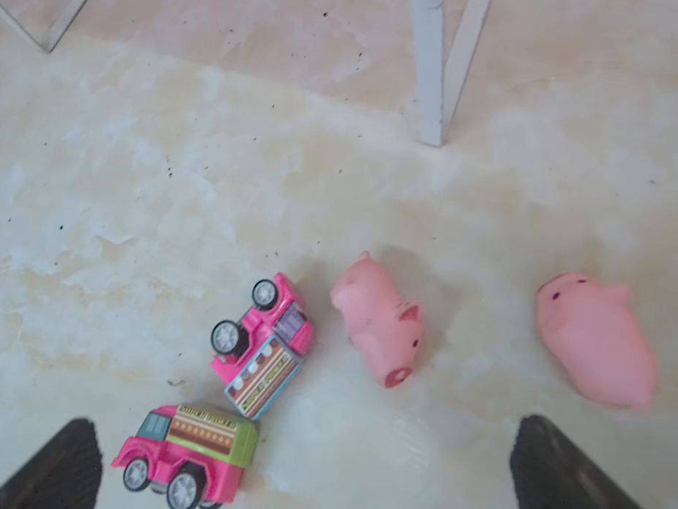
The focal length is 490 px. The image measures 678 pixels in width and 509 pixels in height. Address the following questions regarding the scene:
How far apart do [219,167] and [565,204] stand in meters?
0.177

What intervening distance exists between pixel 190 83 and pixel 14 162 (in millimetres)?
127

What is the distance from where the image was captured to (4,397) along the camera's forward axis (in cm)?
25.5

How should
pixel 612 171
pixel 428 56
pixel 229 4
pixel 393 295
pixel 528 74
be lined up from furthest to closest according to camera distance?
pixel 229 4 > pixel 528 74 > pixel 612 171 > pixel 393 295 > pixel 428 56

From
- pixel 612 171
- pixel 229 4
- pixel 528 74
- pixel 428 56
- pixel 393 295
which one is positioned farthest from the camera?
pixel 229 4

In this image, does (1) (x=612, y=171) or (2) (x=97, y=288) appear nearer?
(1) (x=612, y=171)

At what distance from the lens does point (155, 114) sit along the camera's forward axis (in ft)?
0.955

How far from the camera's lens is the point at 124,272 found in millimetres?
263

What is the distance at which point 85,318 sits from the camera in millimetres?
259

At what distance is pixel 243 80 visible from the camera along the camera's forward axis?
28.7 cm

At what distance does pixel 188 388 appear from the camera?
0.788 ft

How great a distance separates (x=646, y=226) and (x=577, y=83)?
0.241ft

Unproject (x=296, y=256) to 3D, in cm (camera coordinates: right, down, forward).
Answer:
(-2.2, -0.1, 24.9)

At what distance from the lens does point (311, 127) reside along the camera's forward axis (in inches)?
10.58

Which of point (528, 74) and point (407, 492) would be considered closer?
point (407, 492)

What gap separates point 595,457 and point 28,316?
0.899 feet

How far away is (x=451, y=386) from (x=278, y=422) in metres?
0.076

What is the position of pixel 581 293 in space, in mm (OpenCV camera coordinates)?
(90, 11, 197)

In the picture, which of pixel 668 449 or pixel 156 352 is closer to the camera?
pixel 668 449

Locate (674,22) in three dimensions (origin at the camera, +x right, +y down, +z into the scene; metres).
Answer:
(0.170, -0.111, 0.249)

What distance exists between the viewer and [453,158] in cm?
24.9

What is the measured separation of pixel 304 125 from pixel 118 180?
11.6cm

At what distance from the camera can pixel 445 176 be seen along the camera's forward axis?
0.811 feet
